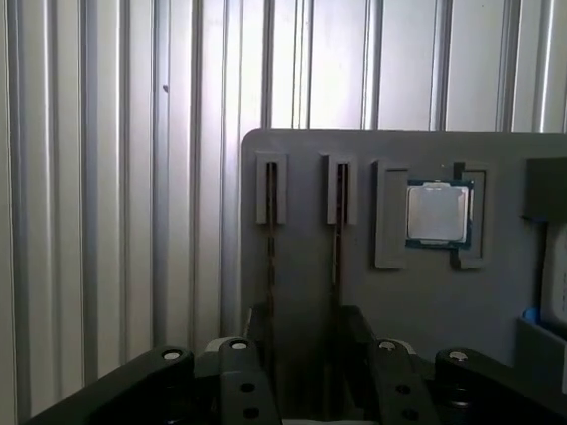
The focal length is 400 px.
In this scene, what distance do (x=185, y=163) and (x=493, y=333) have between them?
0.20 metres

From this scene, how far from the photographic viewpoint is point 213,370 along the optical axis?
109mm

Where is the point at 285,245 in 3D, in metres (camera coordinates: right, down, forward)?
(0.001, 0.018, 0.220)

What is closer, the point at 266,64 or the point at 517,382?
the point at 517,382

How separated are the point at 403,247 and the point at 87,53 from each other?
0.670ft

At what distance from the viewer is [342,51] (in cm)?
22.1

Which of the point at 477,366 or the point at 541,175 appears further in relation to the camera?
the point at 541,175

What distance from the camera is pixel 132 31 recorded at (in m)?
0.21

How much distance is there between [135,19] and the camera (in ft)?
0.70

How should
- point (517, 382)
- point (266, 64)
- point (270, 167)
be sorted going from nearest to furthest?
1. point (517, 382)
2. point (270, 167)
3. point (266, 64)

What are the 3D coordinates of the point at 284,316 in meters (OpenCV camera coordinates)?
(0.000, 0.058, 0.224)

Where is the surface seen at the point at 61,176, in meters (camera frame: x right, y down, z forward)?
(-0.126, -0.020, 0.221)

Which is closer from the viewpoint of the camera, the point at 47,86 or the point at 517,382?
the point at 517,382

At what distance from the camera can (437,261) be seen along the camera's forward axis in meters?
0.23

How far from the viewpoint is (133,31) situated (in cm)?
21.5

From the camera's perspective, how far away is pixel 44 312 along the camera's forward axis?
0.746ft

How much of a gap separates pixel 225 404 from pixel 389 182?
0.16 meters

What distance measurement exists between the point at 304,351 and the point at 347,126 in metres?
0.13

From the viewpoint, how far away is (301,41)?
0.721 ft

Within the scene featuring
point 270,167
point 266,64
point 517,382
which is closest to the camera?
point 517,382

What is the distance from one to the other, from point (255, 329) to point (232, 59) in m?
0.15

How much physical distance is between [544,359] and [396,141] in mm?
139

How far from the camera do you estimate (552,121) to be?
0.23m
